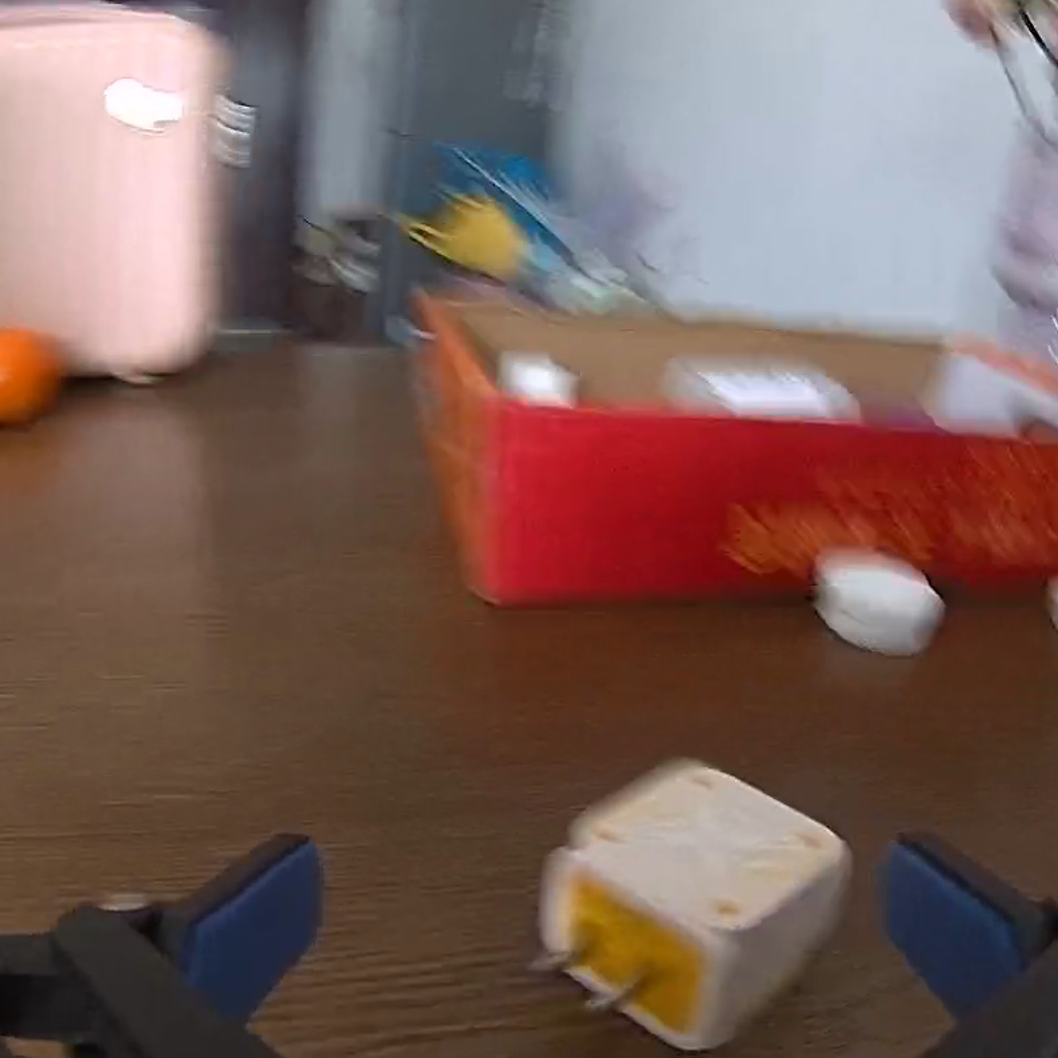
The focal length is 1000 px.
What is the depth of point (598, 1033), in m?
0.171
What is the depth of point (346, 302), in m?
3.830
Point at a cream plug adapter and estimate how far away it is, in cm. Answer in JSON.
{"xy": [707, 913], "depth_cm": 16.0}
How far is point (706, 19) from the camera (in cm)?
186.8
